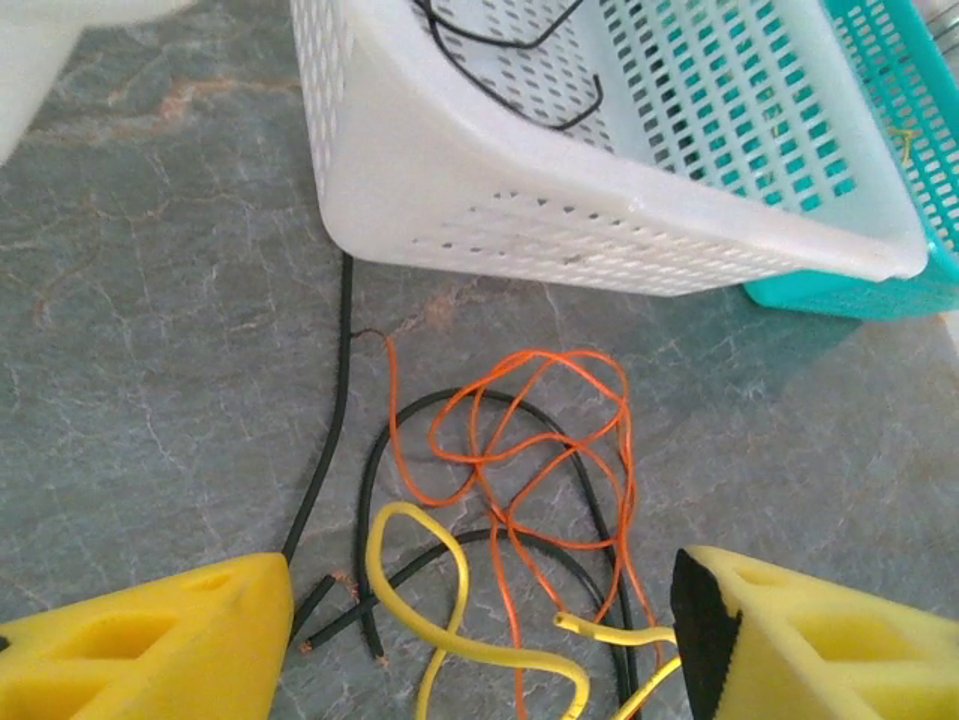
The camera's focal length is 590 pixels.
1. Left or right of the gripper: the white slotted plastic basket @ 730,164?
To grasp the white slotted plastic basket @ 730,164, the jaws have to slide right.
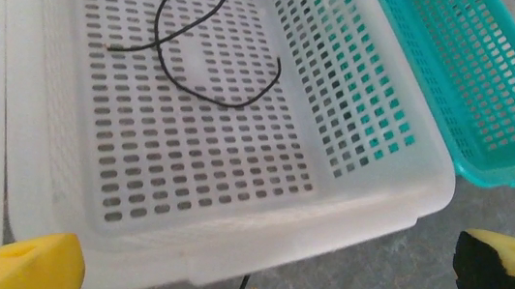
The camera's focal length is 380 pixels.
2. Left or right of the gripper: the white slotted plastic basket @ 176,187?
To grasp the white slotted plastic basket @ 176,187, the jaws have to slide left.
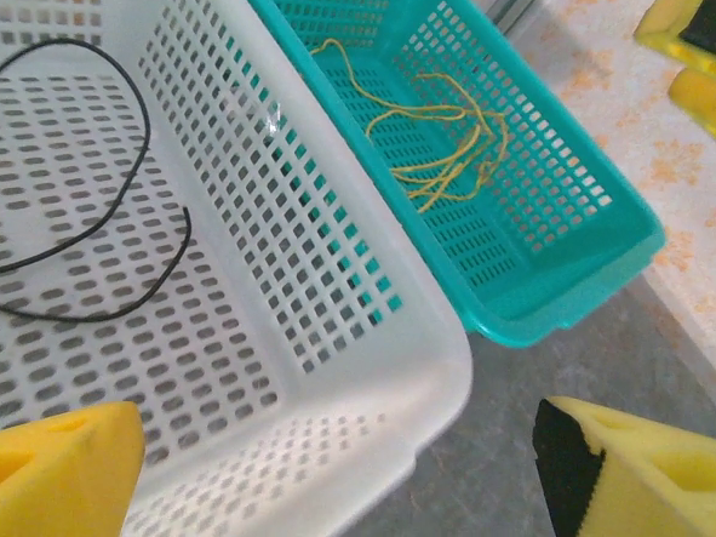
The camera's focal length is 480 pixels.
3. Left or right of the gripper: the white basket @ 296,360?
To grasp the white basket @ 296,360, the jaws have to slide left.
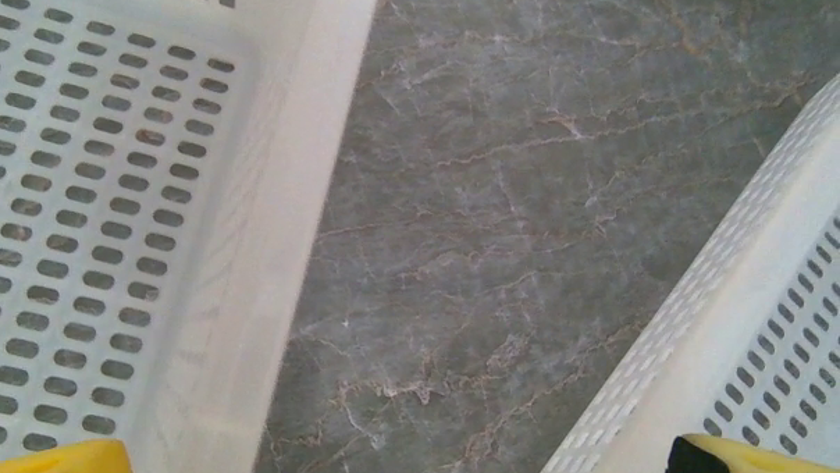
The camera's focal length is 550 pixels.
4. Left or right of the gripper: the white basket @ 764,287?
To grasp the white basket @ 764,287, the jaws have to slide right.
